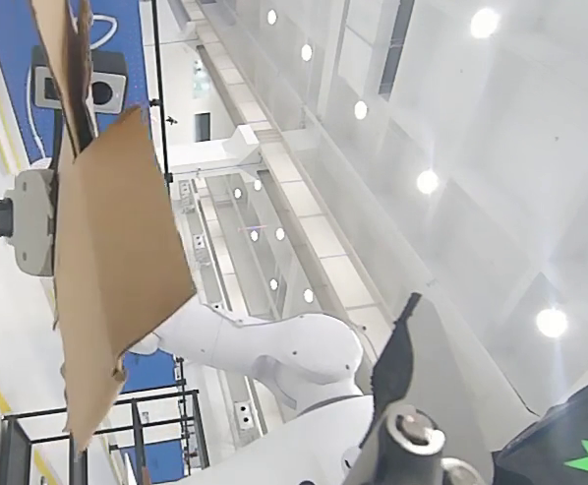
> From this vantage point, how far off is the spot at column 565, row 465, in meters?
0.54
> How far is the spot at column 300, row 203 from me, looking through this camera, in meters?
6.62
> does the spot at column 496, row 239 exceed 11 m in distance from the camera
nope
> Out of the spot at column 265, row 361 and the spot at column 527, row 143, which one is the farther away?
spot at column 527, row 143
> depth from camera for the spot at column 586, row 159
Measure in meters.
4.09
